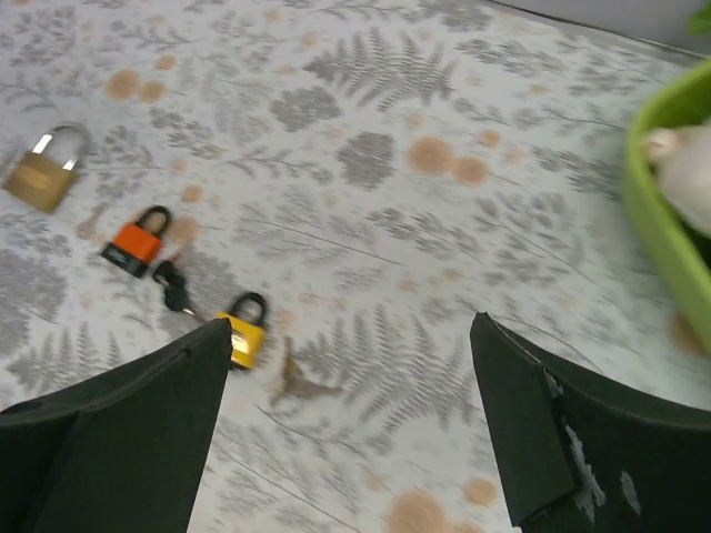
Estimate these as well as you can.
Query: Can you tell how far the surface at (57, 146) is from the camera in centimetres? Tell me briefly.
Result: 47.9 centimetres.
Query: What's the range from the camera to the metal key seen at (298, 378) in centimetres? Answer in a sentence.
Result: The depth is 37.4 centimetres.
Query: Can you tell if the surface at (99, 46) is closer to the camera than the surface at (694, 61)?
Result: nope
Query: For the log: distance between the metal key seen at (298, 378) and the yellow padlock seen at (242, 331) in centimetres? Tell me briefly.
Result: Around 6.2 centimetres, point to point.
Query: What is the depth value of the yellow padlock seen at (242, 331) in centimetres? Answer in a sentence.
Result: The yellow padlock seen at (242, 331) sits about 36.6 centimetres away.
Query: What distance is the surface at (336, 28) from the camera at in centimetres? Tell me briefly.
Result: Around 46.7 centimetres.
